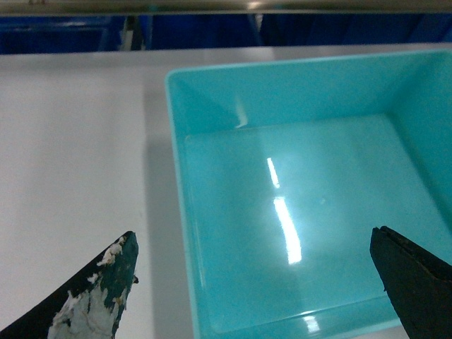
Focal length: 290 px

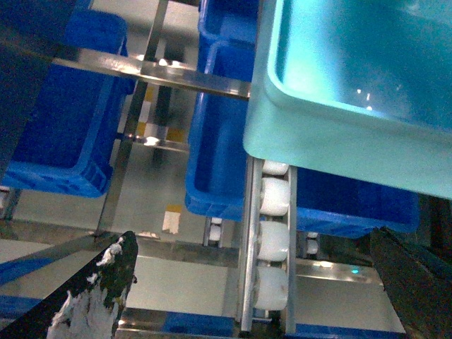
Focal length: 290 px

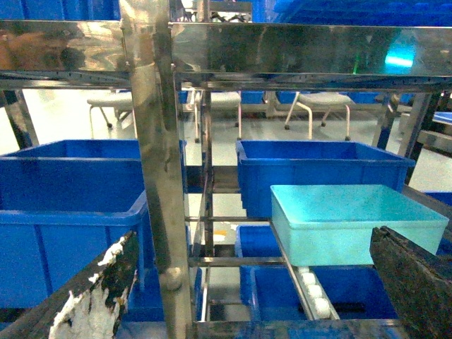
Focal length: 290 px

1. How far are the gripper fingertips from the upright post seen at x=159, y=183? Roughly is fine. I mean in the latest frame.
7 inches.
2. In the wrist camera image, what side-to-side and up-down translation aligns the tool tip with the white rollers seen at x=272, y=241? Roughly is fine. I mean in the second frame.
Adjust 1 inch to the right and 3 inches down.
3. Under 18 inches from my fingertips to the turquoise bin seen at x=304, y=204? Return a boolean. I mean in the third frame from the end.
True
